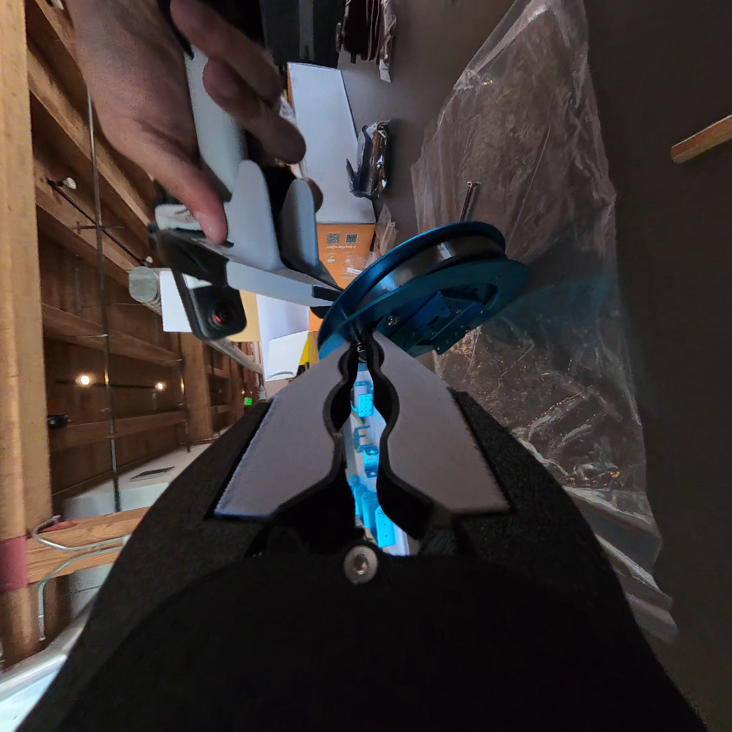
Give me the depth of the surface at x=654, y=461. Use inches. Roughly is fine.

~5in

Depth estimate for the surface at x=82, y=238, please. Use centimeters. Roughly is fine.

~372cm

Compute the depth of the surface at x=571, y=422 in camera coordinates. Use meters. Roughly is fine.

~0.15m

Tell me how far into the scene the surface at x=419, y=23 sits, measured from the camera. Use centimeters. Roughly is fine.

~25cm

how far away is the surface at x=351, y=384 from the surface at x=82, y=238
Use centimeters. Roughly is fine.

~520cm

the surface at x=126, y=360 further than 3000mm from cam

yes

